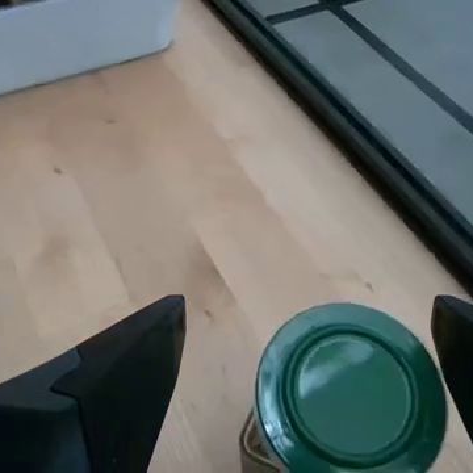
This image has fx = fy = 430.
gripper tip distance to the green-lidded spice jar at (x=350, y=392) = 2 cm.
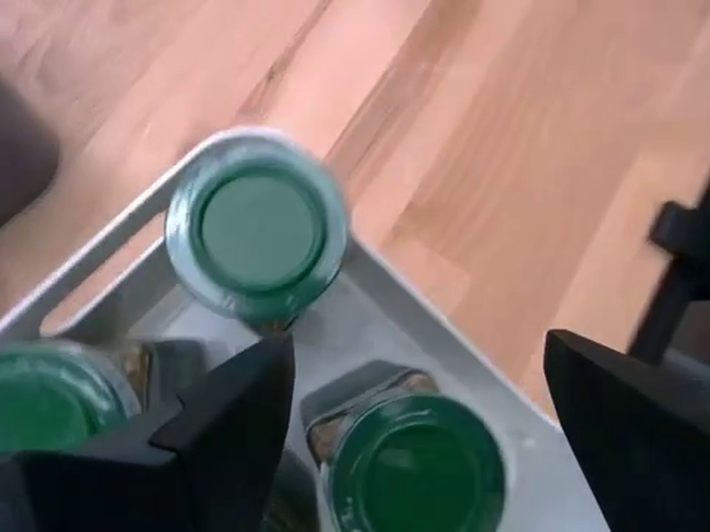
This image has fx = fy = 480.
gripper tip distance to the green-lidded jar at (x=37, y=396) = 8 cm.
